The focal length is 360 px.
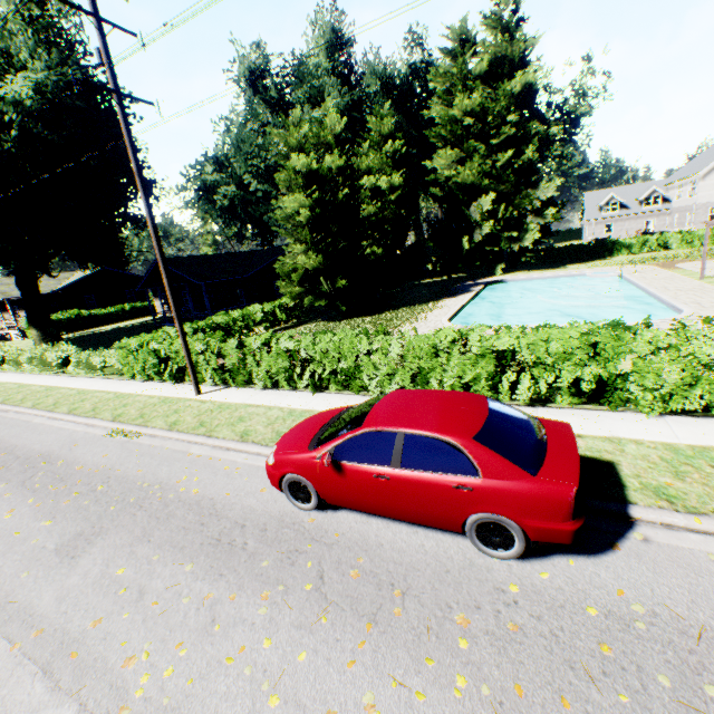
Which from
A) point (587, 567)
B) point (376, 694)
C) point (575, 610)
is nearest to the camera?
point (376, 694)

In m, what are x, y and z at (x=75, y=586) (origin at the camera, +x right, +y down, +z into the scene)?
(-3.97, 3.23, 5.04)

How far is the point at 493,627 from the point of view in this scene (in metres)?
3.77

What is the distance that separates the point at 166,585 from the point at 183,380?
10.6 m

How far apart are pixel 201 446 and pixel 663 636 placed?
28.1ft

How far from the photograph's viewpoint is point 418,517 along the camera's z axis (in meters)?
4.93

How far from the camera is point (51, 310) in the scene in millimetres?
43188

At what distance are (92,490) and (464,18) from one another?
1794 inches

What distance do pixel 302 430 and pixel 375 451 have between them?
188 centimetres

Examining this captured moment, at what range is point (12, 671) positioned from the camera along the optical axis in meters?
3.99

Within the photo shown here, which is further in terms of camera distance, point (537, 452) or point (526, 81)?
point (526, 81)

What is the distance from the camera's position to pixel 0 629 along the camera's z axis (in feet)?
14.8

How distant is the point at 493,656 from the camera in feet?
11.5

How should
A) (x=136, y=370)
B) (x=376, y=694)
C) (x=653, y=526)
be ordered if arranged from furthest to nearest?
(x=136, y=370)
(x=653, y=526)
(x=376, y=694)

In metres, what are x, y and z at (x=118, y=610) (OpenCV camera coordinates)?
(-3.04, 3.24, 4.56)

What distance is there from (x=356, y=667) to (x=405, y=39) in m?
68.8

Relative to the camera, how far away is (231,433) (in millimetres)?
8922

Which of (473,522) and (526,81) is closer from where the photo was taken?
(473,522)

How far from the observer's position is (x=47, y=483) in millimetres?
7938

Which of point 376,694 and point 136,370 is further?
point 136,370

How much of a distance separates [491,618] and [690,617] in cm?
194

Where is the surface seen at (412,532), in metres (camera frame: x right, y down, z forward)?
(0.80, 2.55, 5.18)

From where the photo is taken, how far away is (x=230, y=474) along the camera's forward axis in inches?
288
